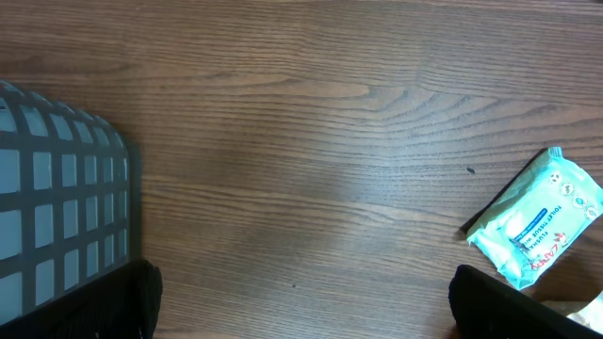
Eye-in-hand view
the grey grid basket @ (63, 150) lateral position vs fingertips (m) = left 0.167
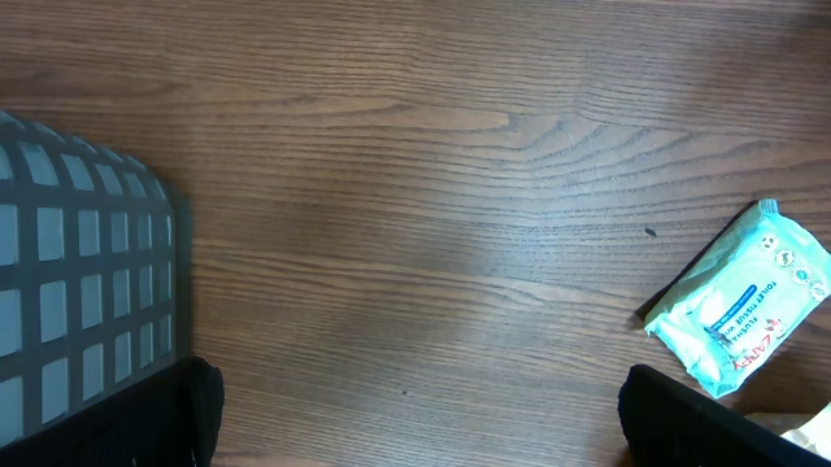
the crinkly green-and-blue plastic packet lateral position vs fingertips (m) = right 0.212
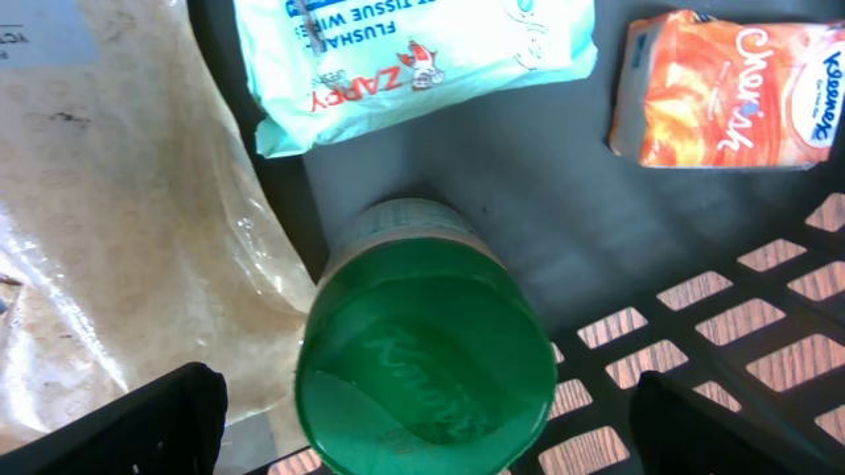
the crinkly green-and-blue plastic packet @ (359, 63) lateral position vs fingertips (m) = left 0.020
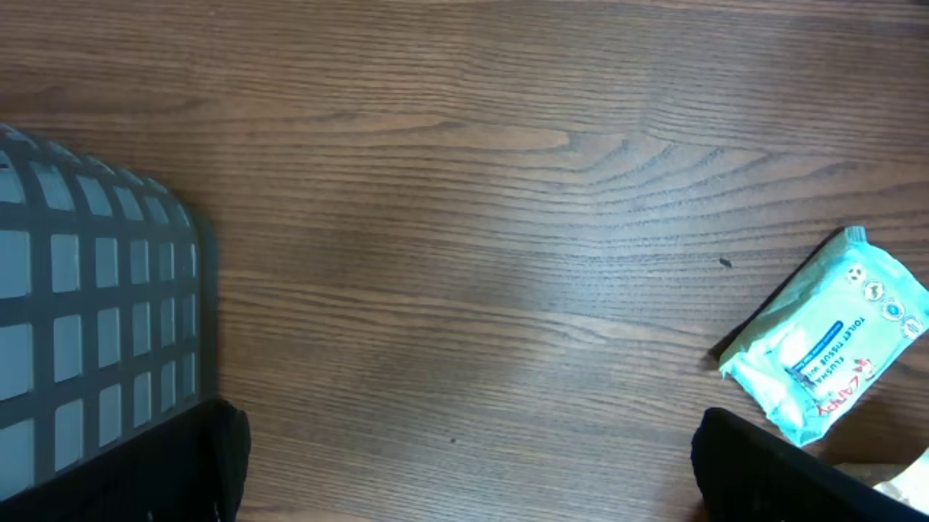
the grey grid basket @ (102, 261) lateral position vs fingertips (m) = left 0.166
